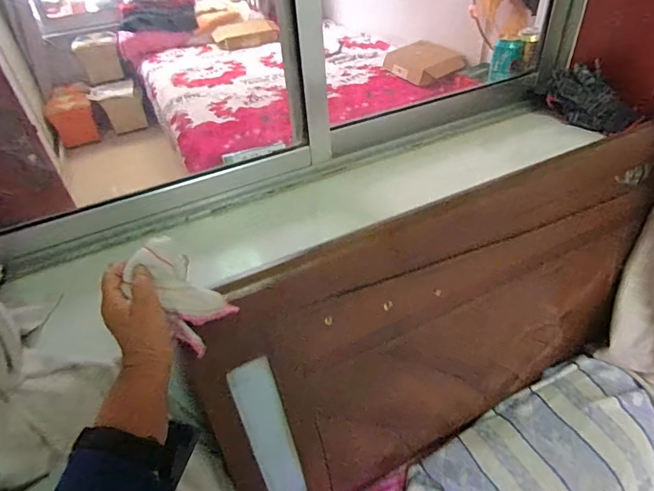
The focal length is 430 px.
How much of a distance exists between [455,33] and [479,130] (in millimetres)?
1802

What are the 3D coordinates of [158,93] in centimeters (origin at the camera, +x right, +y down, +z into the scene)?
(-94.8, -85.4, 242.1)

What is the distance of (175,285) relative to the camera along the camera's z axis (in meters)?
0.439

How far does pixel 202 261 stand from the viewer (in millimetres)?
770

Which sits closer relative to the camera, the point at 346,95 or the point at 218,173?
the point at 218,173

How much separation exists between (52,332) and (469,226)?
24.87 inches

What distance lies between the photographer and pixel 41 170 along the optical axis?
1.039 metres

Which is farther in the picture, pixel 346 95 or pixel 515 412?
pixel 346 95

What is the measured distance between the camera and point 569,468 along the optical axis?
2.634 ft

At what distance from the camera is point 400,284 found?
2.157ft

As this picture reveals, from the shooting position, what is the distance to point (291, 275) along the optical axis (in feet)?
1.920

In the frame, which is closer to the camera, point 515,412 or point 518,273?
point 518,273

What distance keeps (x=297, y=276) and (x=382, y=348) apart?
20.4cm

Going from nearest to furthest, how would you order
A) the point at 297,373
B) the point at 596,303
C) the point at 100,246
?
the point at 297,373, the point at 100,246, the point at 596,303

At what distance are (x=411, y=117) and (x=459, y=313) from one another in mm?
432

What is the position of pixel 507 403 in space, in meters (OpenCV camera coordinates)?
(0.385, 0.337, 0.921)

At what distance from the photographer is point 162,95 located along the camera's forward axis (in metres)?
2.410

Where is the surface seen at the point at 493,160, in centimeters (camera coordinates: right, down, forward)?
(33.4, -17.0, 86.5)

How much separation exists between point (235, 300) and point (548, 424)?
68.9 cm

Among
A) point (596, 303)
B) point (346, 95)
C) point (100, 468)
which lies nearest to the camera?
point (100, 468)

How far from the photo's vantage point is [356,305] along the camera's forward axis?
637mm

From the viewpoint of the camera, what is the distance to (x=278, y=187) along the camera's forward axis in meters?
0.840

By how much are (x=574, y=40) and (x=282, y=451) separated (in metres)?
1.041
